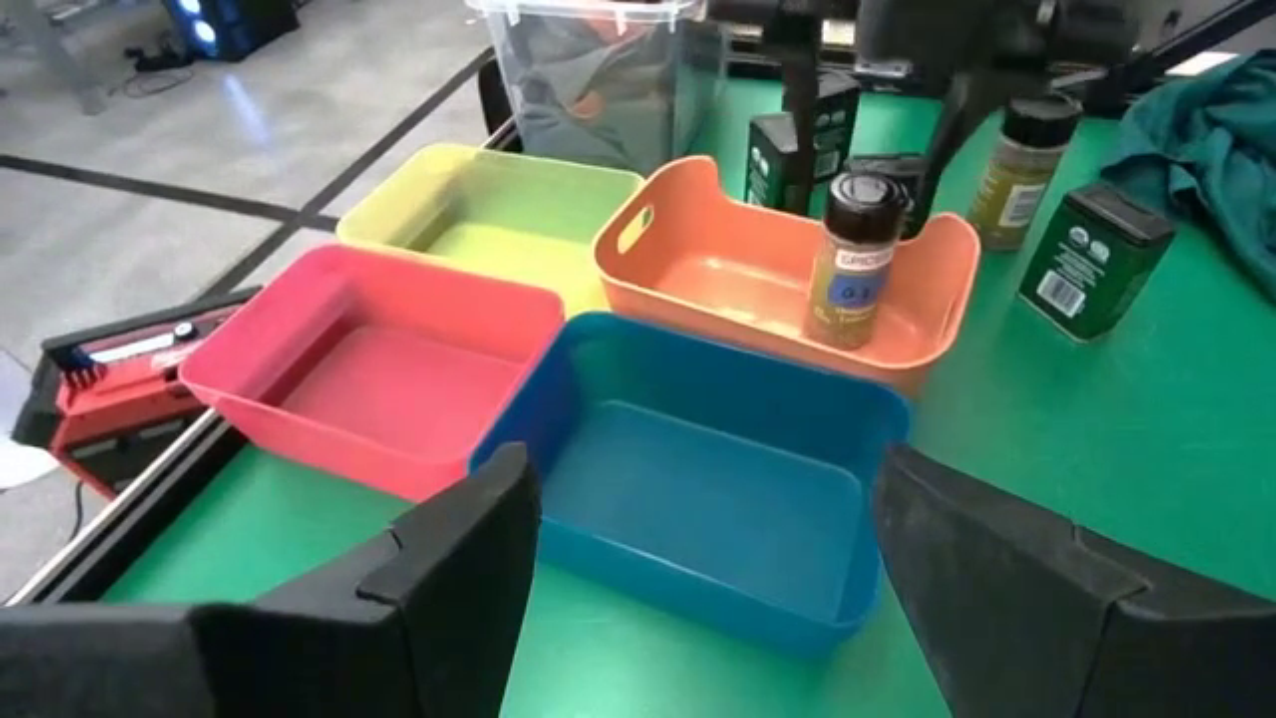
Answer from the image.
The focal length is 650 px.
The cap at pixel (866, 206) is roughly 40 millimeters across.
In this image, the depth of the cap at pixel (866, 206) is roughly 349 millimeters.
